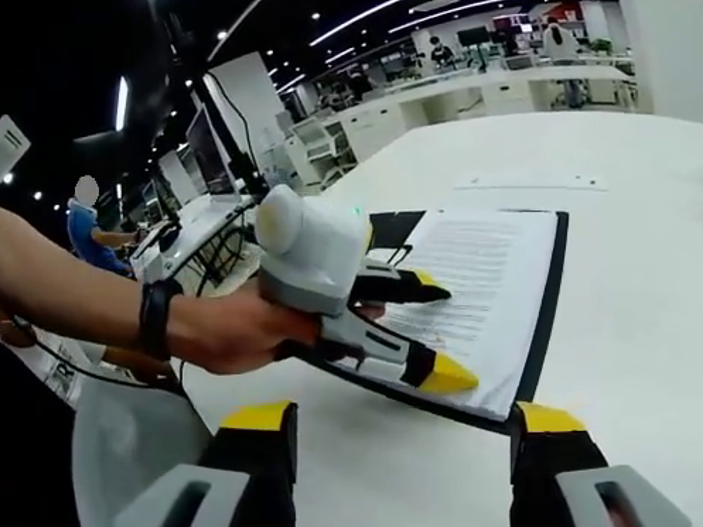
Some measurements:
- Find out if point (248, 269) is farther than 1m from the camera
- No.
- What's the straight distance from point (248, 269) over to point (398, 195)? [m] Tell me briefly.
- The segment joining point (248, 269) and point (398, 195) has a length of 0.38m.
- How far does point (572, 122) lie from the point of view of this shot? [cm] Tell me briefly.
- Point (572, 122) sits 62cm from the camera.
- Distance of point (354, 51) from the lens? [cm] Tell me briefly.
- Point (354, 51) lies at roughly 479cm from the camera.
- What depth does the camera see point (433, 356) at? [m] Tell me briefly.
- The estimated depth of point (433, 356) from the camera is 0.21m.
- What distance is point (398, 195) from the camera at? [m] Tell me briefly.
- Looking through the camera, point (398, 195) is about 0.62m away.
